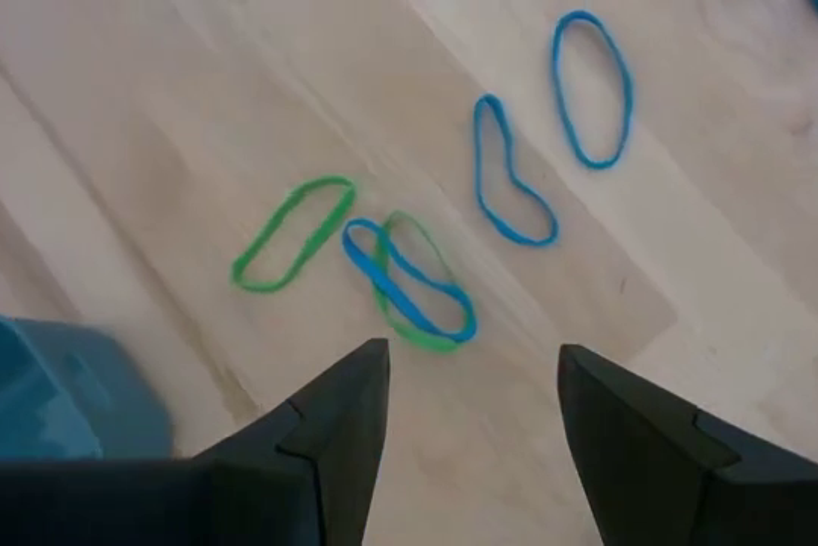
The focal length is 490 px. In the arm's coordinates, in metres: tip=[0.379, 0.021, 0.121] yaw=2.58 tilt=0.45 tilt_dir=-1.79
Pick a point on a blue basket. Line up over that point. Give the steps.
Blue basket: pixel (14, 373)
Spot straight below the gripper: (495, 330)
Offset right in the image: about -0.242 m
Offset up in the image: about -0.025 m
Image right, in the arm's axes = (cos(yaw), sin(yaw)) = (cos(2.58), sin(2.58)) = (-0.846, 0.533)
Image up, in the arm's axes = (-sin(yaw), cos(yaw)) = (-0.533, -0.846)
Move = offset right * image right + offset up * image up = -0.242 * (-0.846, 0.533) + (-0.025) * (-0.533, -0.846) = (0.218, -0.108) m
New position = tip + move = (0.379, 0.021) + (0.218, -0.108) = (0.597, -0.087) m
Distance to move = sqrt(0.218^2 + (-0.108)^2) = 0.243 m
Lined up before moving (within 0.02 m)? 0.243 >= 0.02, so no
